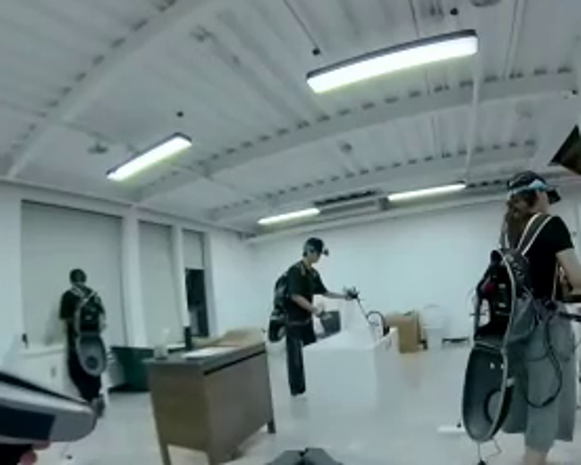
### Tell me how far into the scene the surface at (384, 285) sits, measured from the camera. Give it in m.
5.112m

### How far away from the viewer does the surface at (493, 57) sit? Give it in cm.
233.7cm

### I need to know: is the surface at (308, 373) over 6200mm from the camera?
No

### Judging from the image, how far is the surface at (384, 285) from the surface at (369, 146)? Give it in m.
2.330m

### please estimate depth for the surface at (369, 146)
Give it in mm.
3996mm

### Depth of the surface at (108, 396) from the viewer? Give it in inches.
133.3in

